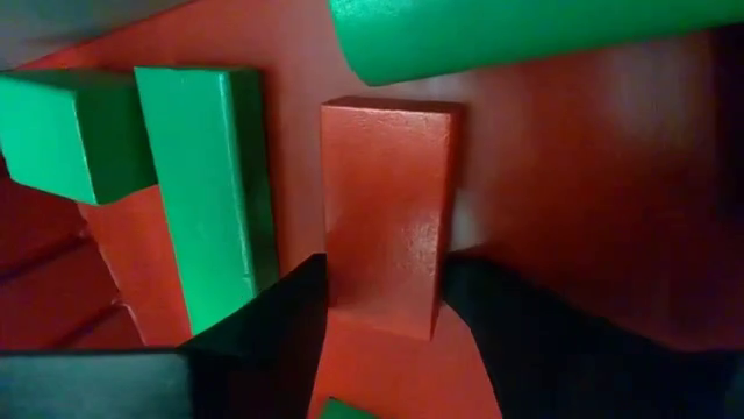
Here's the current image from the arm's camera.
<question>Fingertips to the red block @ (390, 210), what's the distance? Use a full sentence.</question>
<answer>The distance separating the red block @ (390, 210) from the fingertips is 2.7 cm.</answer>
